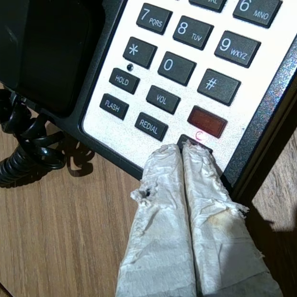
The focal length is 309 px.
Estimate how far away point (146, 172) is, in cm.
10.6
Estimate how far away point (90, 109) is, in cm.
14.5
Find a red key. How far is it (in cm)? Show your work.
Location: (206, 121)
Edges: (190, 113), (223, 129)
Apparent size = √((223 - 190)² + (129 - 113)²) = 37 px
Real size ≈ 1.5 cm
Depth = focal length × real size / apparent size = 309 × 1.5 / 37 = 12.5 cm
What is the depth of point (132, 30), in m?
0.13
